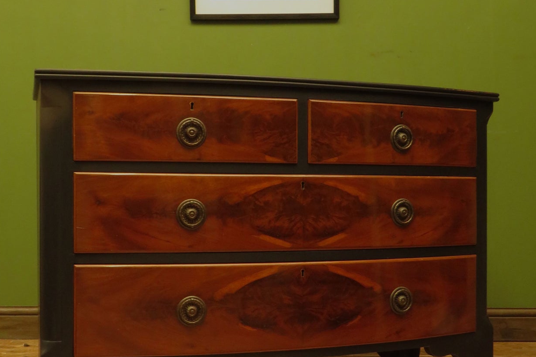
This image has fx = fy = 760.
[request] what depth is the long drawer @ 269,306 at
Give it in m.
[reply] approx. 1.71m
[request] The wooden drawer front @ 269,213: how long? Give it in m.
[reply] approx. 0.91m
[request] The black painted top @ 254,83 from the long drawer @ 269,306, distance? Give it in m.
[reply] approx. 0.51m
[request] Check the length of the long drawer @ 269,306. Give it in m.
[reply] approx. 0.90m
[request] What is the maximum extent of the black painted top? Give it in m.
[reply] approx. 1.03m
